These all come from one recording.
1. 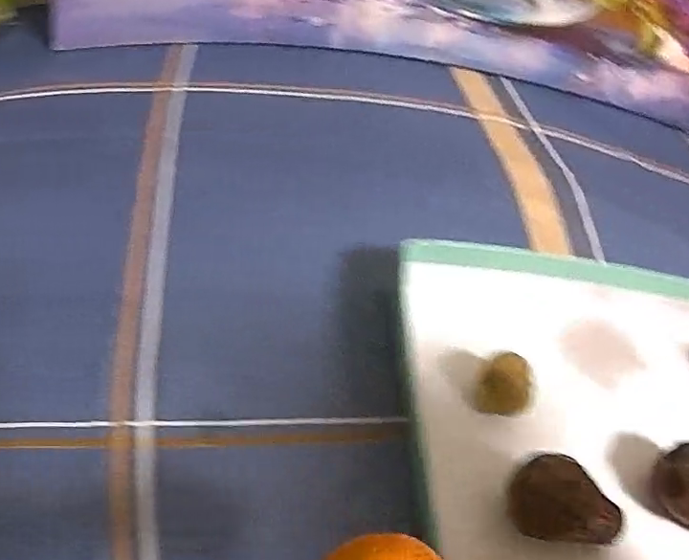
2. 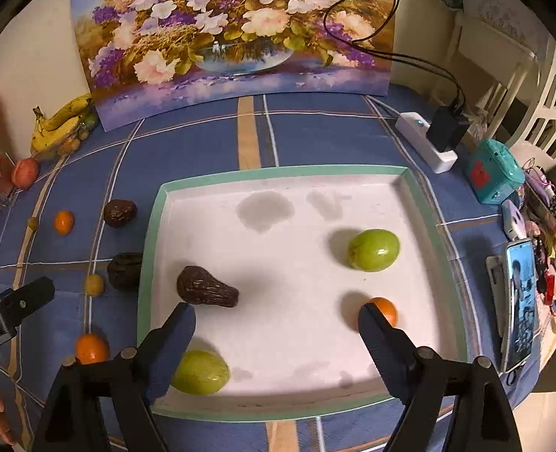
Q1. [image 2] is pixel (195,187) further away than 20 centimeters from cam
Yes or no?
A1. yes

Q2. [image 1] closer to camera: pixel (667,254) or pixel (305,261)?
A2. pixel (305,261)

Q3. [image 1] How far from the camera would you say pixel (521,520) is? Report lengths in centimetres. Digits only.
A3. 19.3

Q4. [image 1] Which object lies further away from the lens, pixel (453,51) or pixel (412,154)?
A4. pixel (453,51)

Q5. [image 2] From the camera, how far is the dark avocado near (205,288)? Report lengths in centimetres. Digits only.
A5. 17.5

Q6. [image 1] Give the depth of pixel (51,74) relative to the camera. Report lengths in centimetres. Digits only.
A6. 34.8

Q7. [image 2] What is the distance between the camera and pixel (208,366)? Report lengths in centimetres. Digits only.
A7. 14.0

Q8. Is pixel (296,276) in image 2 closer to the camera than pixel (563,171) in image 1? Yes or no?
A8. yes

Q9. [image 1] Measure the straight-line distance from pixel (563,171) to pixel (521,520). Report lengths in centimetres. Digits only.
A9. 24.7

